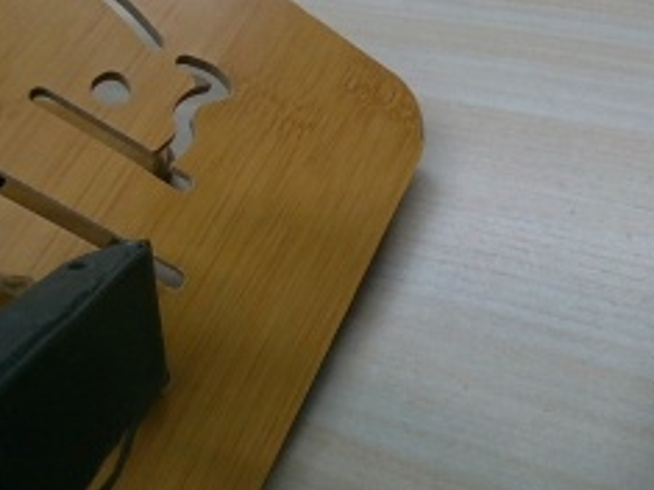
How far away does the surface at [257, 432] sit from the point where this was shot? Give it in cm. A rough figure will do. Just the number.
9
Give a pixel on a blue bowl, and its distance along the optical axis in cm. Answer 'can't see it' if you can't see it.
can't see it
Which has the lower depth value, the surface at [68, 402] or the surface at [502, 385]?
surface at [68, 402]
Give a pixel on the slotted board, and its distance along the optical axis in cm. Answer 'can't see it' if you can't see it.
[262, 165], 10 cm
